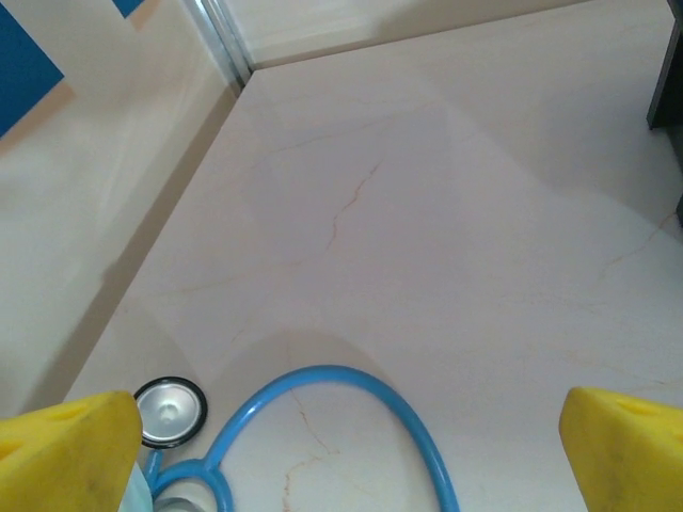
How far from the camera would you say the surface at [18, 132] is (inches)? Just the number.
12.9
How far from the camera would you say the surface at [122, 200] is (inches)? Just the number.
16.4
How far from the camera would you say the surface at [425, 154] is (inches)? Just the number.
13.9
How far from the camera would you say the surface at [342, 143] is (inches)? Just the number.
15.7
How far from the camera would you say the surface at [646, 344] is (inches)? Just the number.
8.3
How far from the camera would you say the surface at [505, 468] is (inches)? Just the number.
7.7
